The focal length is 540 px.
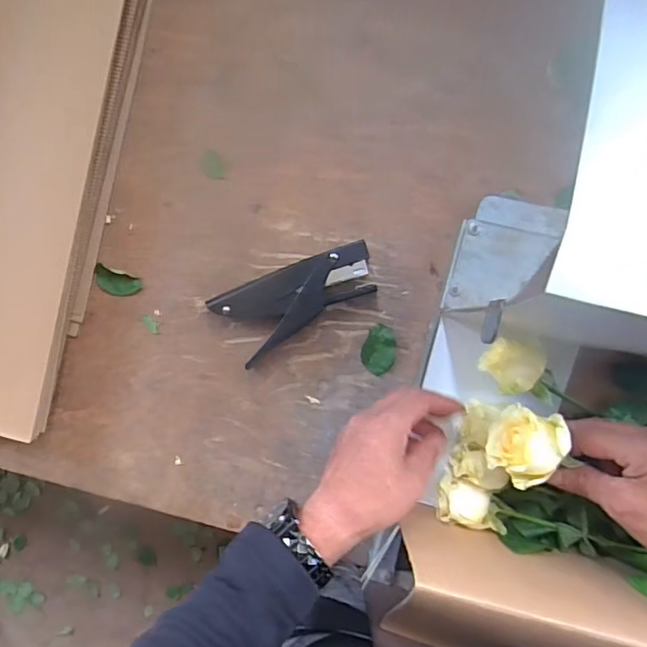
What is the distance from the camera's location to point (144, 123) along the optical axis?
511 millimetres

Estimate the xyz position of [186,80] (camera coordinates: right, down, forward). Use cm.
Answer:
(-13.0, -22.6, 50.9)

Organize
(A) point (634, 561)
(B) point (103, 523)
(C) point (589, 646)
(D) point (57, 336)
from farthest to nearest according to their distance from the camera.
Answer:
(B) point (103, 523) > (D) point (57, 336) > (A) point (634, 561) > (C) point (589, 646)

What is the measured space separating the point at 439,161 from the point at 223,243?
21.0 centimetres

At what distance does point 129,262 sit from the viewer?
1.691 feet

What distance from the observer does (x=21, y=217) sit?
0.531 m

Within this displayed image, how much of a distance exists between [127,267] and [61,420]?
175 millimetres

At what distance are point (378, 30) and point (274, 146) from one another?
0.430 feet

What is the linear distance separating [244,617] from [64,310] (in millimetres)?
334

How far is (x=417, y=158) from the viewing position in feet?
1.648

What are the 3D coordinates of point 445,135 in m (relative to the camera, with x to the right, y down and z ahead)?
(0.106, -0.165, 0.502)

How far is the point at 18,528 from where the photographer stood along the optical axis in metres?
1.259

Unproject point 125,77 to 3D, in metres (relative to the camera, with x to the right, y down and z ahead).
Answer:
(-0.185, -0.228, 0.500)

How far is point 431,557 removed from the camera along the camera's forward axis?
0.375 m

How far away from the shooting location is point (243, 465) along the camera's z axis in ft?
1.701

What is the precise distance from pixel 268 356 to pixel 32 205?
0.957ft

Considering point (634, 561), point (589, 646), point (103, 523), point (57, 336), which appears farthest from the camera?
point (103, 523)

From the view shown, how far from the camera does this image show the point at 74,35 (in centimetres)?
52.2

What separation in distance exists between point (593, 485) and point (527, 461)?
54mm

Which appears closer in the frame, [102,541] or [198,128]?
[198,128]

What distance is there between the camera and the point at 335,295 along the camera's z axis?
0.492 m

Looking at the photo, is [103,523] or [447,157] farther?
[103,523]

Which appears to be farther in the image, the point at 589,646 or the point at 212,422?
the point at 212,422
